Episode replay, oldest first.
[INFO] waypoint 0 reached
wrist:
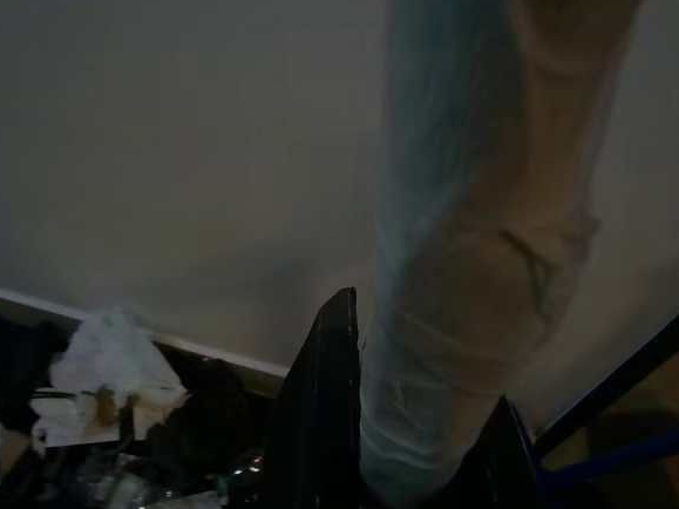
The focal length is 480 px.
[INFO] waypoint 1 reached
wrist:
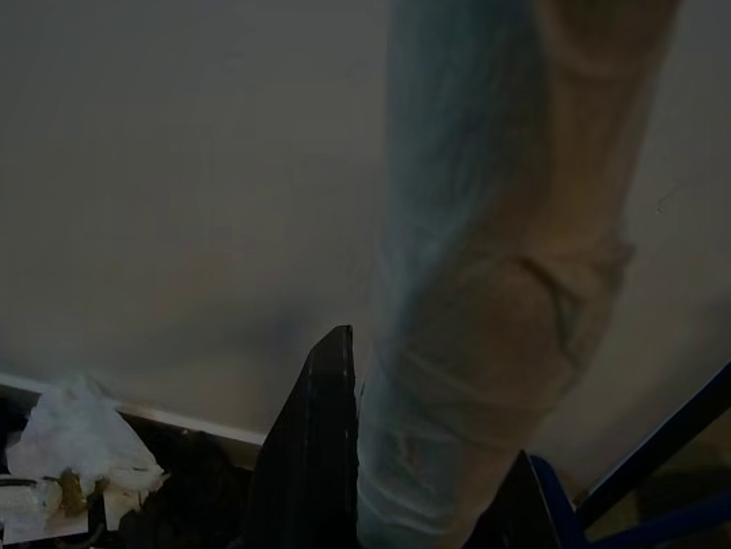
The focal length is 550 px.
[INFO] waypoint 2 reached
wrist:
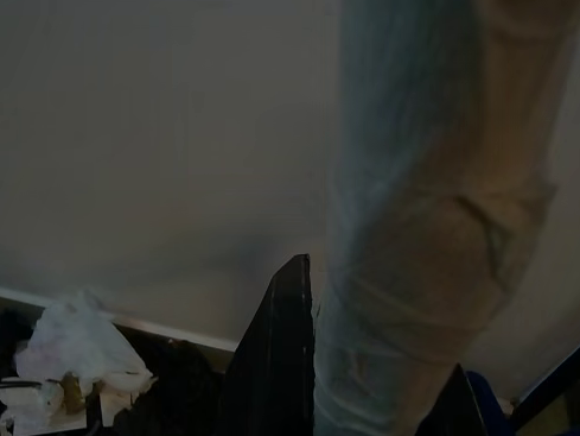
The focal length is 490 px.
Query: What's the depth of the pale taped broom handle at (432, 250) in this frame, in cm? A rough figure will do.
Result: 5
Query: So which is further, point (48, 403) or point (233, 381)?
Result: point (48, 403)
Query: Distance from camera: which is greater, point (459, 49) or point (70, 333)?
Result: point (70, 333)
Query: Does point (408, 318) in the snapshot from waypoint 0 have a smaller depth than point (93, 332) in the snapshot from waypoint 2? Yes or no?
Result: yes
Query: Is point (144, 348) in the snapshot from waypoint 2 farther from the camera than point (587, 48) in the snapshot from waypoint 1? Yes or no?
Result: yes
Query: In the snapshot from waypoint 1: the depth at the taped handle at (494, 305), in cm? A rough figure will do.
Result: 6
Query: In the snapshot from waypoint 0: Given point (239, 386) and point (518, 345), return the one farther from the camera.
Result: point (239, 386)
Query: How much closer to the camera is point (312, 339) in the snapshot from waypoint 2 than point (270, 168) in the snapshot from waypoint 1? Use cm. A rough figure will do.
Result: 33
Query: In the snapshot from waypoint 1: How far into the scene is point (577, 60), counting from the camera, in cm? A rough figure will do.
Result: 7
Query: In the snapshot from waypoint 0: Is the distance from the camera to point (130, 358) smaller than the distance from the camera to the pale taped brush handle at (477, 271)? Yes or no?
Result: no
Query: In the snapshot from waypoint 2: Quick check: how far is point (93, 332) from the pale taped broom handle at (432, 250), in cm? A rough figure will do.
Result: 67
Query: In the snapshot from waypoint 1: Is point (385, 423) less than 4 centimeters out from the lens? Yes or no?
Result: no
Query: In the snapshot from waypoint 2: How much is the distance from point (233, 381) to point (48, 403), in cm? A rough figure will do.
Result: 67
